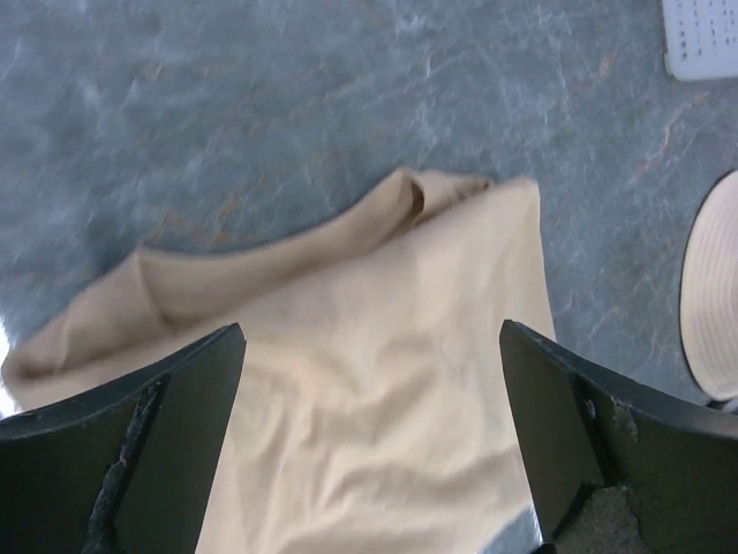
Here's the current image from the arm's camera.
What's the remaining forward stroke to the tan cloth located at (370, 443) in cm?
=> 0.5
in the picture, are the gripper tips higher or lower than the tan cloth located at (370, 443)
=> higher
